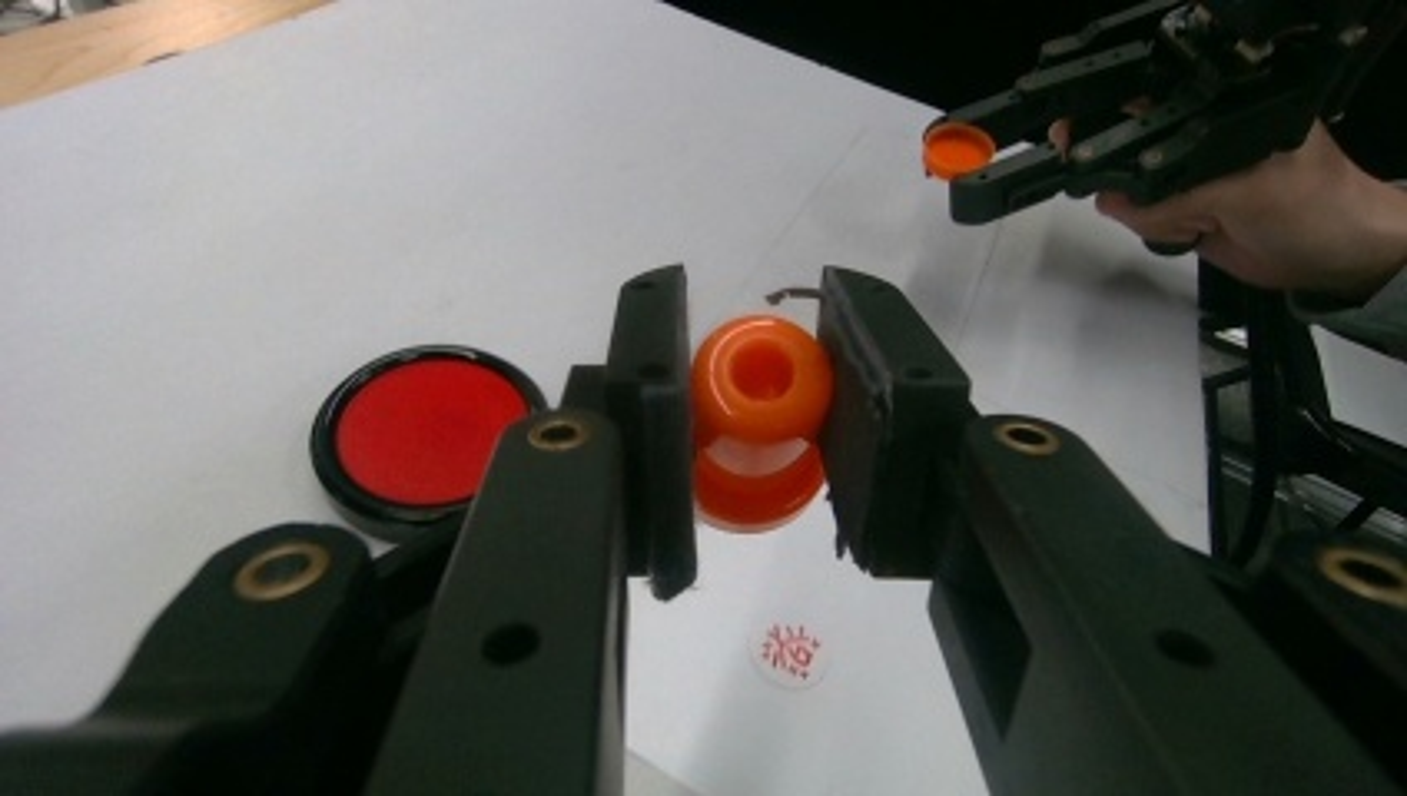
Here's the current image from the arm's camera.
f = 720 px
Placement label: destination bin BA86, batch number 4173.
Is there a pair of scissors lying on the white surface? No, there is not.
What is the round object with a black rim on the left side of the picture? It is a red ink pad.
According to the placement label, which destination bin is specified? BA86
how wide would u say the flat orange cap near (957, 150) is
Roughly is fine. 0.03 m
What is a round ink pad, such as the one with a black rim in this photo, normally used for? Inking stamps
